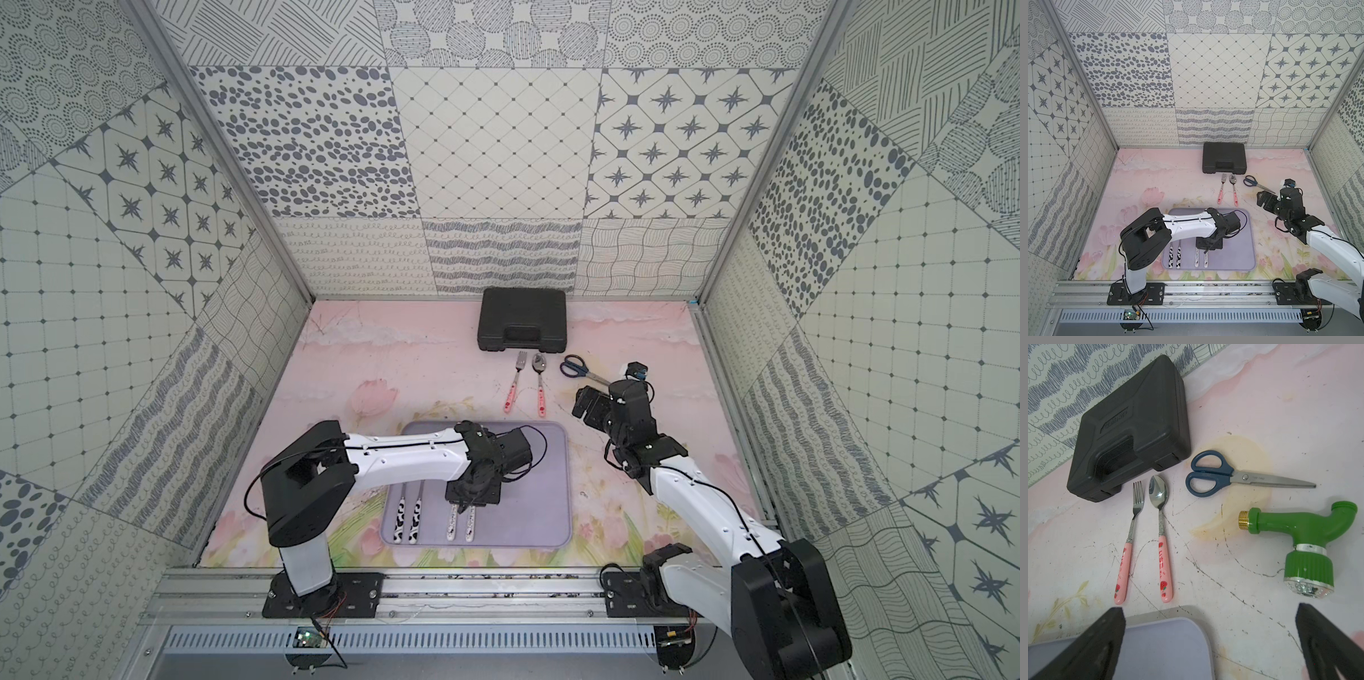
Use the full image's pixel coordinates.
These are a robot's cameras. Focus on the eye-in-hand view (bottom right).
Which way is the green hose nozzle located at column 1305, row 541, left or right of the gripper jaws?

right

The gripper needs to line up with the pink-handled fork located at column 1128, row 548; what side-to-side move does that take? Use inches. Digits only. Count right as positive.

-5.0

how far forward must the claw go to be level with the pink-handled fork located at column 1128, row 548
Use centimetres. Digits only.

17.4

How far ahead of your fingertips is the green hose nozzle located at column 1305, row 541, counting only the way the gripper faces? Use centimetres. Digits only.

7.7

